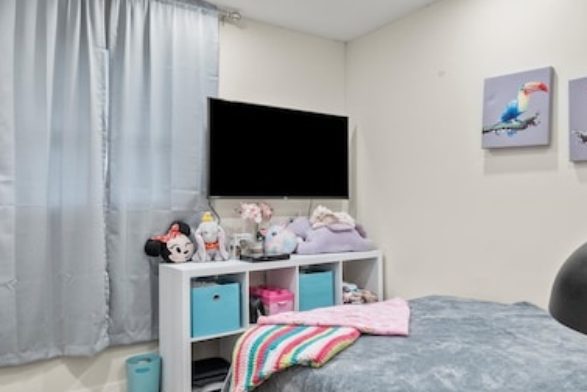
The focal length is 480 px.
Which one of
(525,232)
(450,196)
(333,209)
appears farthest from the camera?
(333,209)

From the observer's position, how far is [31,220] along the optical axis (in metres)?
2.74

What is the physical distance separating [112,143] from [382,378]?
2166 mm

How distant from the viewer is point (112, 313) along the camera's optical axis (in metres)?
2.95

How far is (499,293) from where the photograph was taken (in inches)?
103

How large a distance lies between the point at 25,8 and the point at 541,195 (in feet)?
9.54

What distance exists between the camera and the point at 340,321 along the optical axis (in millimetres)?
1983

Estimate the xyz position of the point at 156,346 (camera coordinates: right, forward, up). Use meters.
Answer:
(-0.84, 3.13, -0.95)

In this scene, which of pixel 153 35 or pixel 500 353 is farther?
pixel 153 35

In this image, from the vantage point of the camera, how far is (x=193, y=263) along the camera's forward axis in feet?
9.72

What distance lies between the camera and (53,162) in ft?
9.32

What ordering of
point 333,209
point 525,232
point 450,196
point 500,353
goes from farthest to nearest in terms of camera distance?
point 333,209 > point 450,196 > point 525,232 > point 500,353

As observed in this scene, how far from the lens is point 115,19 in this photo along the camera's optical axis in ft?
9.87

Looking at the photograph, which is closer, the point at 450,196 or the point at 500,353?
the point at 500,353

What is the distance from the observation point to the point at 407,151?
3.33 meters

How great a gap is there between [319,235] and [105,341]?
1438mm

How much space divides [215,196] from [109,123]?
0.73 metres

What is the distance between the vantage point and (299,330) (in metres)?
1.92

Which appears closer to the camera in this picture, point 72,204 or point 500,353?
point 500,353

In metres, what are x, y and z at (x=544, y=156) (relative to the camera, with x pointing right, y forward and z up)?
(1.34, 2.43, 0.21)

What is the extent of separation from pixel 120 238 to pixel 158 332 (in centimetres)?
62

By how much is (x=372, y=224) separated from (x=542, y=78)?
1647 mm

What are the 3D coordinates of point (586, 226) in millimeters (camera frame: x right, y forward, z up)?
(1444, 2212, -149)
